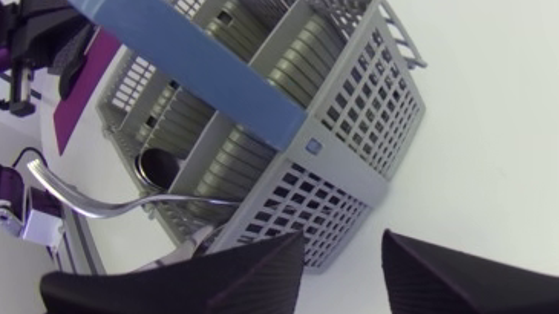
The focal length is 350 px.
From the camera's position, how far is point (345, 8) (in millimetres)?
165

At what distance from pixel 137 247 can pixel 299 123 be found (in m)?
0.33

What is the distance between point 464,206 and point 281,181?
126 millimetres

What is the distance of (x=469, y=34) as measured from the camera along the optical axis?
231 mm

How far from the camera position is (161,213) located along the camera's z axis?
174 millimetres

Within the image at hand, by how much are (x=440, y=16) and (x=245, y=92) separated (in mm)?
220

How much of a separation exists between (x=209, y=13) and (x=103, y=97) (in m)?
0.12

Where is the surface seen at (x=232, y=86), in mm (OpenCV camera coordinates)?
(-16, -23, 111)

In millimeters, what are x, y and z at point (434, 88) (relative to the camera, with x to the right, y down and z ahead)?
(113, -51, 235)

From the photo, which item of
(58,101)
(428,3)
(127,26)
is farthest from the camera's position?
(58,101)

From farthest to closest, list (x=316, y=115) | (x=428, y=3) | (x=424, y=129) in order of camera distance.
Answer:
(x=428, y=3), (x=424, y=129), (x=316, y=115)

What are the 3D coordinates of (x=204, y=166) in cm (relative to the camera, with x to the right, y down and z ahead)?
(-4.3, 0.5, 19.5)

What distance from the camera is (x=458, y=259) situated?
6.6 centimetres

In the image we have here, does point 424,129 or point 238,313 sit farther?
point 424,129

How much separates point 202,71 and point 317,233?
125 millimetres

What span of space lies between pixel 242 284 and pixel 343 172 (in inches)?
4.67

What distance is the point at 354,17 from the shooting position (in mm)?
167

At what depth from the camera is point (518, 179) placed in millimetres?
180

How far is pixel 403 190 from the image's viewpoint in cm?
22.4

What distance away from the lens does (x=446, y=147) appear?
216 mm

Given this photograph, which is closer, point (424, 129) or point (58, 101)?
point (424, 129)

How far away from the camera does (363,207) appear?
21.2 centimetres

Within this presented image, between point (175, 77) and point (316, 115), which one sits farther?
point (316, 115)
